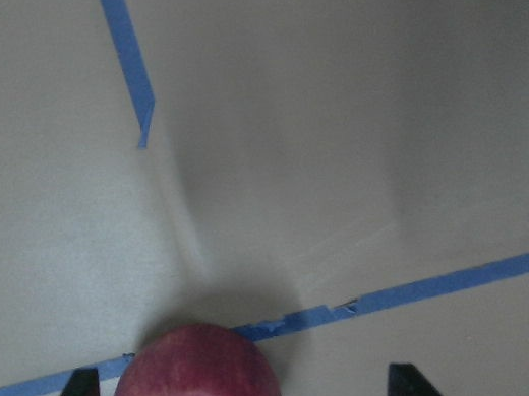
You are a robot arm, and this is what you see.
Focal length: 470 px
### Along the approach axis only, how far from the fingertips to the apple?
1.4 centimetres

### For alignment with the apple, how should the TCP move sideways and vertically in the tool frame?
left by 1.4 centimetres, then down by 1.2 centimetres

